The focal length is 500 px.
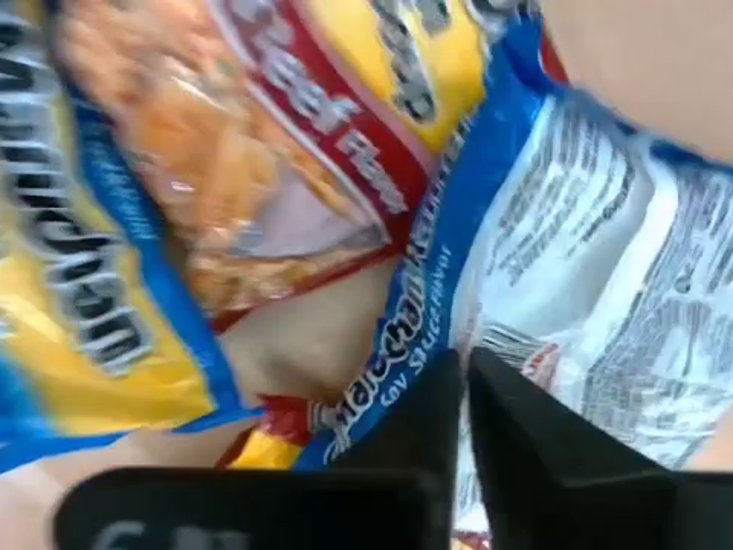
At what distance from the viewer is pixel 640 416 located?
0.124 metres

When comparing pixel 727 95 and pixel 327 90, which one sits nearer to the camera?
pixel 327 90

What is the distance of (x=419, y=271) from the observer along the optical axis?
4.46 inches

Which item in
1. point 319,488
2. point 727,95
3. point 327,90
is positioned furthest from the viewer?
point 727,95

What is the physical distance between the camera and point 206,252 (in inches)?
4.67

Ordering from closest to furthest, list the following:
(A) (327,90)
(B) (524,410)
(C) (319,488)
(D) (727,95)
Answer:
(C) (319,488)
(B) (524,410)
(A) (327,90)
(D) (727,95)

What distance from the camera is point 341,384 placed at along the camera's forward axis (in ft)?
0.548

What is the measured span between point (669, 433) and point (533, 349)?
52 mm

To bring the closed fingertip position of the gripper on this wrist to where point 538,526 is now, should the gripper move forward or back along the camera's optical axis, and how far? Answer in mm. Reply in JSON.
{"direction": "back", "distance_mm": 49}

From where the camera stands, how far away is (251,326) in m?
0.163

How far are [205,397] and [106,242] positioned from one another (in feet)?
0.142

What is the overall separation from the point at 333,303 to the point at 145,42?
0.085 m

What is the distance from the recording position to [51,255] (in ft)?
0.377

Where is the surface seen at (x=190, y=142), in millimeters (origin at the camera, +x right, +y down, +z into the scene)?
(-38, -29, 112)

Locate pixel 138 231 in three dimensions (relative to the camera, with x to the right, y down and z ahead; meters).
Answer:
(-0.053, -0.010, 0.121)

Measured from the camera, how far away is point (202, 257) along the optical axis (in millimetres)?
120

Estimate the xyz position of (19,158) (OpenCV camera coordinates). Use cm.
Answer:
(-7.4, -2.5, 11.2)

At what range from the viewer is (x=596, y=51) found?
5.14 inches

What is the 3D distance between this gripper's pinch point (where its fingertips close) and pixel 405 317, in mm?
19

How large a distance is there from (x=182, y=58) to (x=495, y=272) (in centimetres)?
8.0

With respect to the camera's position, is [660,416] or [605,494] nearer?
[605,494]

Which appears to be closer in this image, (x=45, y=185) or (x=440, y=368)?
(x=440, y=368)

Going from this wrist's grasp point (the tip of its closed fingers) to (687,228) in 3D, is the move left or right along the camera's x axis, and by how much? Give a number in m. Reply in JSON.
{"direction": "right", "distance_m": 0.052}

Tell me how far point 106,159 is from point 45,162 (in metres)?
0.012

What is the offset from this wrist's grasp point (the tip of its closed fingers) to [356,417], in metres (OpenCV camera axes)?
(-0.023, 0.019, 0.029)

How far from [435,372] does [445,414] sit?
0.018m

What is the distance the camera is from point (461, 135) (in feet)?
0.330
